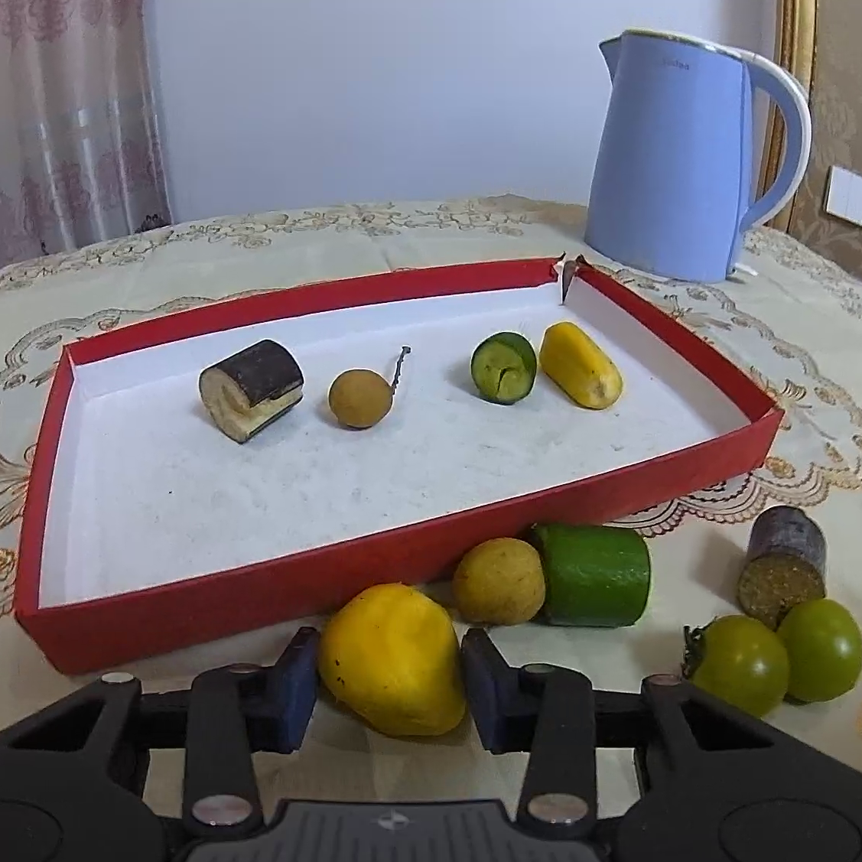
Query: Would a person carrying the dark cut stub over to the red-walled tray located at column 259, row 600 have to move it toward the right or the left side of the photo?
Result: Left.
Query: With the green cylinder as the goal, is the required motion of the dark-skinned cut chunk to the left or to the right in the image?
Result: Right.
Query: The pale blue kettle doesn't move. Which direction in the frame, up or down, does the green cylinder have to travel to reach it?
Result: Up.
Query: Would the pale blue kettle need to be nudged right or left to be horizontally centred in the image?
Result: Left.
